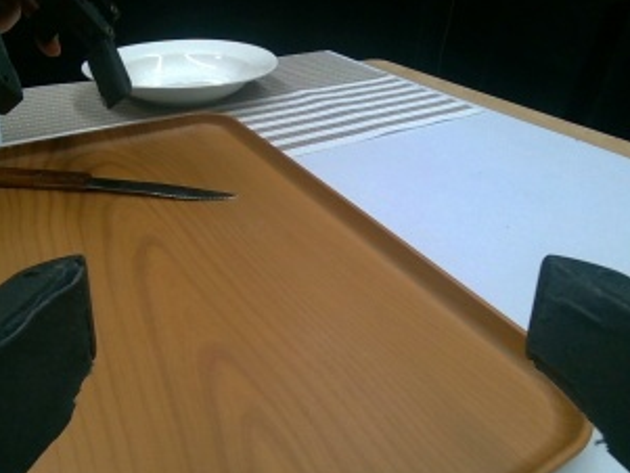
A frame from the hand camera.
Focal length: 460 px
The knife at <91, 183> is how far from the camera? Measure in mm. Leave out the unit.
314
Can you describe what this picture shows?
A robot gripper's dark fingers frame a wood-grain tray with a knife lying on it, while a white dish sits on a striped placemat behind it and another dark gripper shows at the top left.
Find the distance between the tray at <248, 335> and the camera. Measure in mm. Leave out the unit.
212
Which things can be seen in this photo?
There is a brown tray, a knife, a white dish, a striped placemat, a white tabletop and some dark gripper parts.
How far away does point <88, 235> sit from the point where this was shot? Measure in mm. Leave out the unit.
267
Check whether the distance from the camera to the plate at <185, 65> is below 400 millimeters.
no
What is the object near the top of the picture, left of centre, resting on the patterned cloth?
It is a shallow white dish with a wide rim.
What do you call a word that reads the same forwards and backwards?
A palindrome
